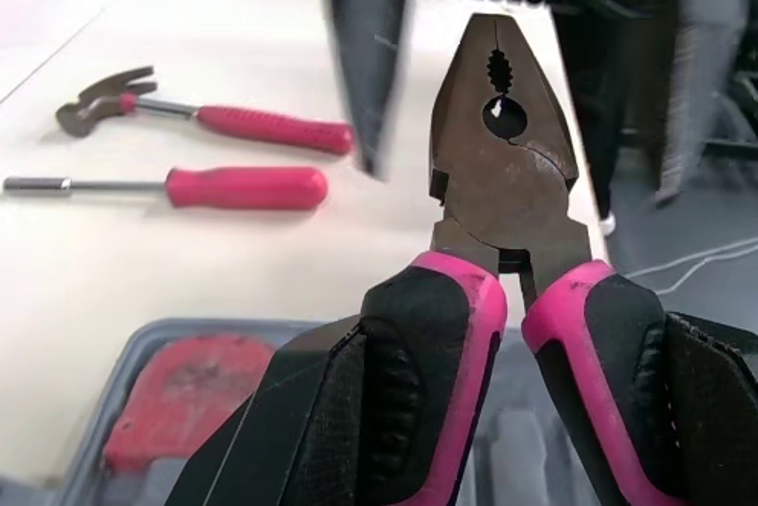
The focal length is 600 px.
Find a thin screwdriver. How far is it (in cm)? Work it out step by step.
Pixel: (231, 188)
Opposite edges: (3, 188), (327, 188)
Apparent size = 327 − 3 = 324 px
Physical size ≈ 18.0 cm
Depth = focal length × physical size / apparent size = 600 × 18.0 / 324 = 33.3 cm
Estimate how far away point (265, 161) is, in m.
0.37
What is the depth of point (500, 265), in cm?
10.6
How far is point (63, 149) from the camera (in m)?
0.37
